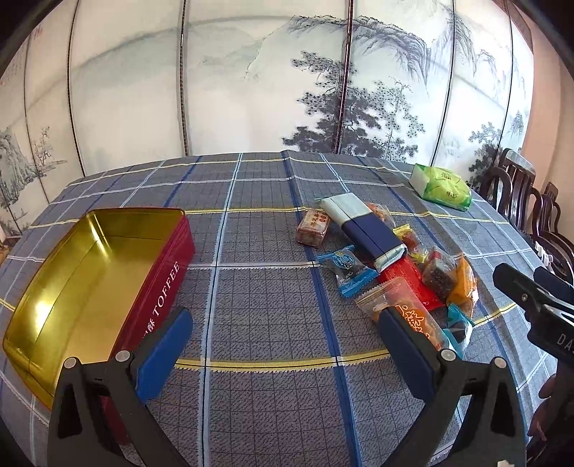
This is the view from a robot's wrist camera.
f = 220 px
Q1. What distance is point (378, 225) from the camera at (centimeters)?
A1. 24.9 centimeters.

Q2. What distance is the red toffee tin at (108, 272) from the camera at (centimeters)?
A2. 20.7 centimeters.

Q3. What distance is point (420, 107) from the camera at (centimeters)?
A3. 60.6 centimeters.

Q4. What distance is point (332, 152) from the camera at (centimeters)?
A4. 68.8 centimeters.

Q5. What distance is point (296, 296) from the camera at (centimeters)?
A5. 20.7 centimeters.

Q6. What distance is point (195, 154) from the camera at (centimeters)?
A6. 64.9 centimeters.

